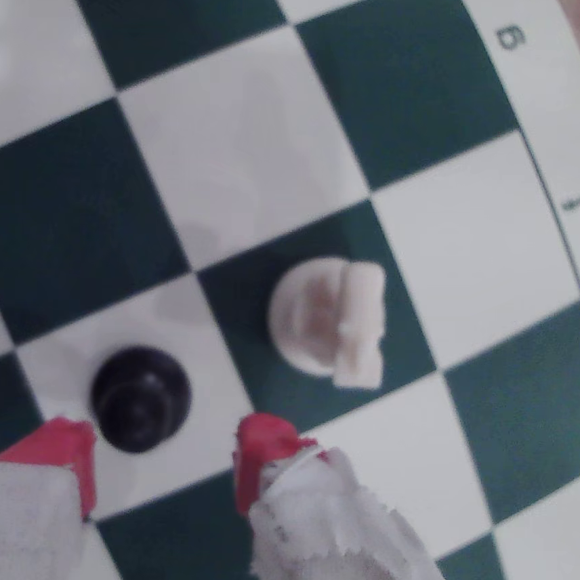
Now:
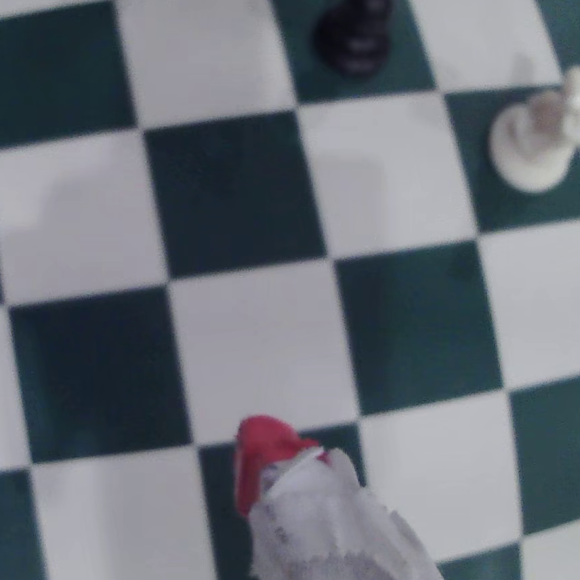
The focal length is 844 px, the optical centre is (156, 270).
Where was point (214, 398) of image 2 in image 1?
out of view
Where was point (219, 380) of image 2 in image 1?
out of view
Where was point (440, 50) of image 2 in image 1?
[187, 207]
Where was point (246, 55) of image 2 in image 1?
out of view
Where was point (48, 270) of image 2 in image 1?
out of view
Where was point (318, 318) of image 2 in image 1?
[101, 574]
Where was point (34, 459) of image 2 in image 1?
out of view
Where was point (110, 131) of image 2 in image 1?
out of view
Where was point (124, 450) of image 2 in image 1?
out of view
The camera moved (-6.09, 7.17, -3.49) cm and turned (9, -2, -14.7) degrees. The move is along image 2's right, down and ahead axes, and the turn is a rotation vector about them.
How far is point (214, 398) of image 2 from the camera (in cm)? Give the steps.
In image 1: out of view, so can't triangulate
Estimated depth ≈ 18.4 cm
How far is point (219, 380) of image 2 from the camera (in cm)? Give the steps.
In image 1: out of view, so can't triangulate
Estimated depth ≈ 18.4 cm
